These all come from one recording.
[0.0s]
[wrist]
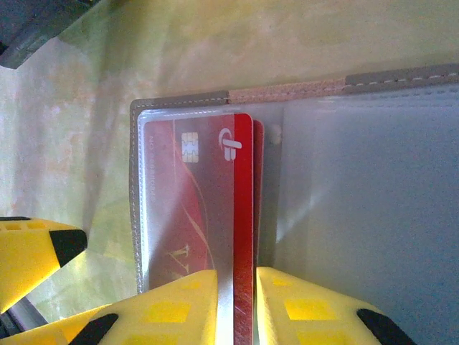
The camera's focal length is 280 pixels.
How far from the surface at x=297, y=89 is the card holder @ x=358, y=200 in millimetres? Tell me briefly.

Best guess: 38 millimeters.

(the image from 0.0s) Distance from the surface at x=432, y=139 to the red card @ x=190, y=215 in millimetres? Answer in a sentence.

The distance is about 79 millimeters.

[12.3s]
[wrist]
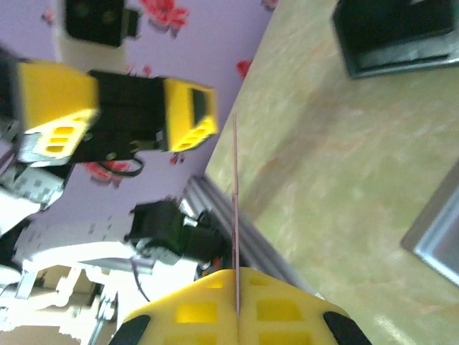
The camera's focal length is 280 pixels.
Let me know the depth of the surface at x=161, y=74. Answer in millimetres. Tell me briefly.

682 millimeters from the camera.

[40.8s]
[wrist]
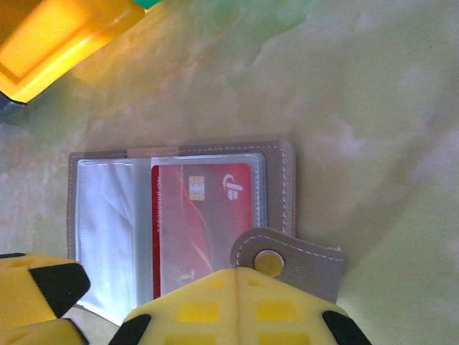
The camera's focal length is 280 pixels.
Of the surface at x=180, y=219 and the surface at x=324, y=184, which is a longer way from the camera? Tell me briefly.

Farther: the surface at x=180, y=219

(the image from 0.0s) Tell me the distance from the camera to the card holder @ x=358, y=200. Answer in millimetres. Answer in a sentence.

I'd estimate 76 millimeters.

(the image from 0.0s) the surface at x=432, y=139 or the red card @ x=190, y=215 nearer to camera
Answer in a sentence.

The surface at x=432, y=139 is the nearer one.

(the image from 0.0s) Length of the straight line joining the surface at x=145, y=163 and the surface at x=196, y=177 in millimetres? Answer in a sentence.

The distance is about 34 millimeters.

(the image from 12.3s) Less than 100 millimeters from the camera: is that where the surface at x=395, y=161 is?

No

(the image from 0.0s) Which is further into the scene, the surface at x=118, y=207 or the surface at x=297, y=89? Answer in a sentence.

The surface at x=118, y=207 is further away.

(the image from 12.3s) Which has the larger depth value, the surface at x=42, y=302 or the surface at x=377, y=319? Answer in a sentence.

The surface at x=42, y=302 is the farther one.

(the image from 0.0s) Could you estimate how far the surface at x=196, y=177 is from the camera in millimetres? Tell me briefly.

About 103 millimeters from the camera.

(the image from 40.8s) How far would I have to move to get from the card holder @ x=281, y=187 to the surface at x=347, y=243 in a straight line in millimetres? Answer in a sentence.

It's about 32 millimeters.

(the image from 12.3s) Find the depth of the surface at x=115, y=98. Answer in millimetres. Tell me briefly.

212 millimeters or so.

